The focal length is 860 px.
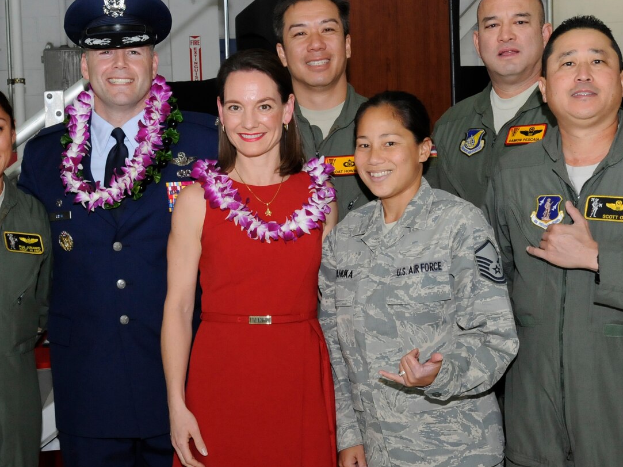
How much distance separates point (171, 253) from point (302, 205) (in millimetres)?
364

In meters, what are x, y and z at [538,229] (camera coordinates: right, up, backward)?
(0.59, 0.01, -2.31)

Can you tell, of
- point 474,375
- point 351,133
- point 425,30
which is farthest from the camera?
point 425,30

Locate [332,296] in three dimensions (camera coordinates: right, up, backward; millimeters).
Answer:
(55, -167, -2274)

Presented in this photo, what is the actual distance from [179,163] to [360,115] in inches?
20.7

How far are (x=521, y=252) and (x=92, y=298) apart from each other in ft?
3.80

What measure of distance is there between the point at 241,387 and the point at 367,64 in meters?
1.89

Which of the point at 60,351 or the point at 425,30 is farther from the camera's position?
the point at 425,30

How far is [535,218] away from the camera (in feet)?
7.59

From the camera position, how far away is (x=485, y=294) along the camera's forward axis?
2113 millimetres

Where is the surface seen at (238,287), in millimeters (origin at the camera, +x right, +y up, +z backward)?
(-186, -138, -2160)

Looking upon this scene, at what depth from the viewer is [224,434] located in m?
2.14

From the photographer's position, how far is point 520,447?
7.46 ft

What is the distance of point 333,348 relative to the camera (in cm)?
229

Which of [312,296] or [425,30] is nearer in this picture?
[312,296]

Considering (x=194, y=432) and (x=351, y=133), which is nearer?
(x=194, y=432)

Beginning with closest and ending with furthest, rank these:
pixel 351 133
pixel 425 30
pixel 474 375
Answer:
pixel 474 375
pixel 351 133
pixel 425 30

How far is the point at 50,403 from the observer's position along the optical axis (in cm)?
278

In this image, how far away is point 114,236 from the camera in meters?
2.30

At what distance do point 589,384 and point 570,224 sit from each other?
41 cm

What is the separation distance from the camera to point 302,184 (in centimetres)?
228

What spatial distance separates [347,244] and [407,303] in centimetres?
22

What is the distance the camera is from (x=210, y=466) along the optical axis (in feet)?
7.02
